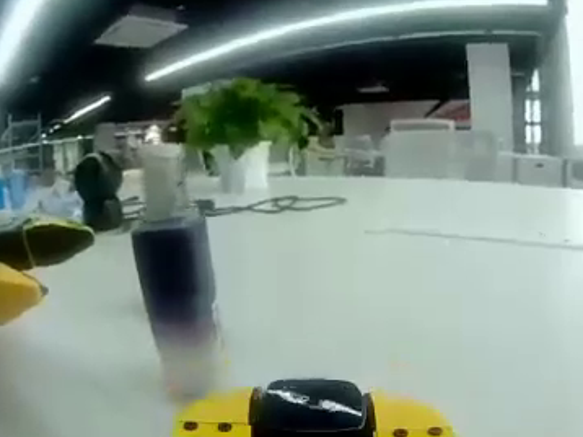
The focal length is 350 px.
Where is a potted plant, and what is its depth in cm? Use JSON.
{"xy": [241, 114], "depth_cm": 81.6}
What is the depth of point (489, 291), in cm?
25.8
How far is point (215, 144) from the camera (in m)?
0.844
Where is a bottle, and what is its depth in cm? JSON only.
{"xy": [170, 233], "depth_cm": 12.8}
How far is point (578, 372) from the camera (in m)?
0.140
